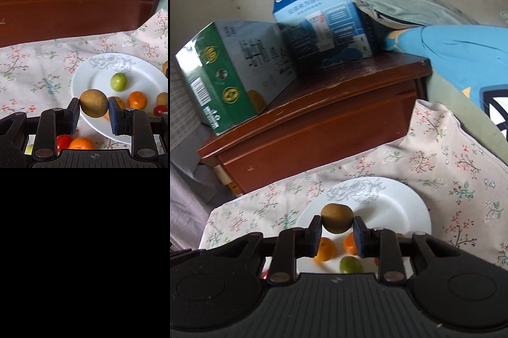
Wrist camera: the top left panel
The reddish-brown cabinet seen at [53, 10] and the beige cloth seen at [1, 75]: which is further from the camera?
The reddish-brown cabinet is further.
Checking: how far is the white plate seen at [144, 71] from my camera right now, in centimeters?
Estimated at 35.9 centimeters.
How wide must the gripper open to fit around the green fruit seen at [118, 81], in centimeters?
Around 2.9 centimeters, I'd say.
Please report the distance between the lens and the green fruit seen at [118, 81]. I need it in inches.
It's about 11.5 inches away.
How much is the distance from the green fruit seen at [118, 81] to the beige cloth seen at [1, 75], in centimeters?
~20.8 centimeters
